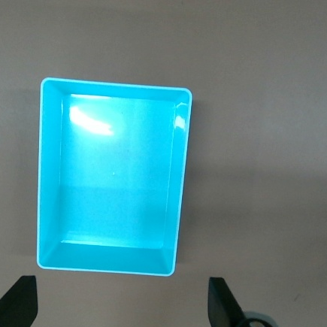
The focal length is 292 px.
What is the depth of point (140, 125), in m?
0.571
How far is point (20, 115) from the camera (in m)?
0.562
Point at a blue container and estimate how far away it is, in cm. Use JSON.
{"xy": [112, 181], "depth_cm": 58.7}
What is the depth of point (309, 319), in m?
0.650
